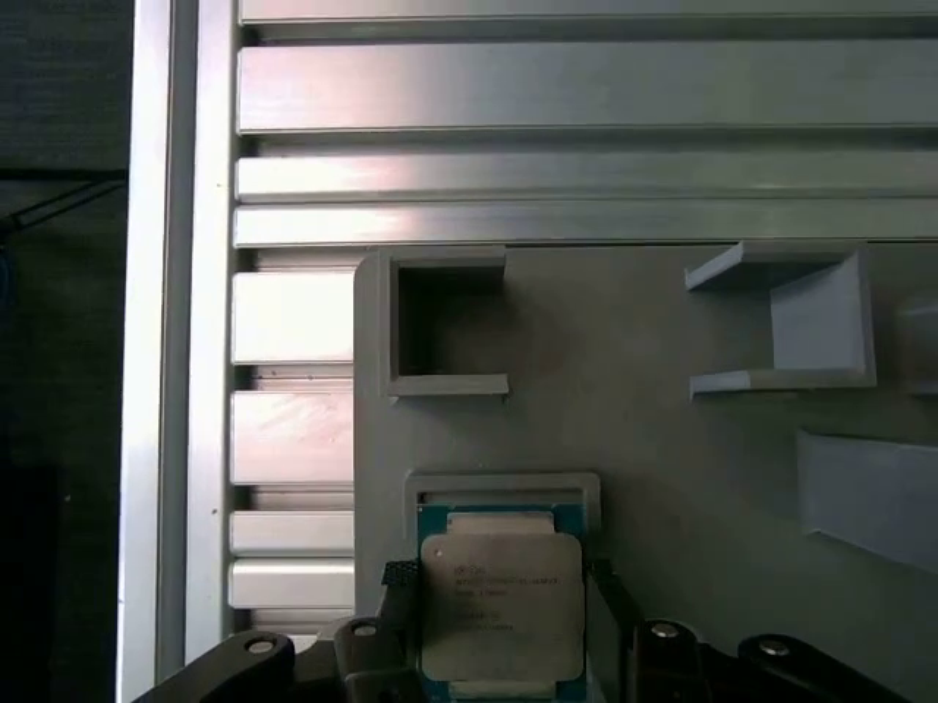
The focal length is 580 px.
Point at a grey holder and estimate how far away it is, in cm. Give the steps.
Pixel: (815, 284)
Edges: (776, 242), (783, 389)
Size in the image = √((783 - 776)² + (389 - 242)²) = 147 px
Real size ≈ 3.9 cm
Depth = focal length × real size / size in the image = 580 × 3.9 / 147 = 15.4 cm
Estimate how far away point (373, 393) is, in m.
0.187
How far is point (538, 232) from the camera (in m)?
0.196
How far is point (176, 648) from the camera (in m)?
0.190
